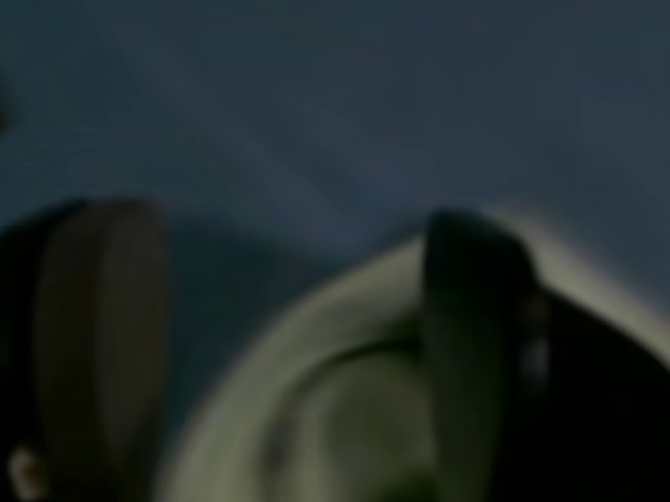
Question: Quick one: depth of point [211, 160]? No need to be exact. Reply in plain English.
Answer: The estimated depth of point [211, 160] from the camera is 296 millimetres.

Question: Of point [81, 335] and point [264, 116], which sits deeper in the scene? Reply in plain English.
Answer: Of point [81, 335] and point [264, 116], the one sitting further away is point [264, 116].

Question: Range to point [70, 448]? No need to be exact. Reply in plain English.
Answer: From where the picture was taken, point [70, 448] is about 82 millimetres away.

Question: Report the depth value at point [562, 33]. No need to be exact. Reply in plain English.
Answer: Point [562, 33] sits 282 millimetres from the camera.

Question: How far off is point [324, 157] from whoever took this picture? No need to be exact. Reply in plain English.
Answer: Looking through the camera, point [324, 157] is about 287 millimetres away.

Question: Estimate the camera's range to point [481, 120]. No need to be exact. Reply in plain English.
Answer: Point [481, 120] is at a depth of 278 millimetres.

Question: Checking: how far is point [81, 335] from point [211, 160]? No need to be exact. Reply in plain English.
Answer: Point [81, 335] and point [211, 160] sit about 218 millimetres from each other.

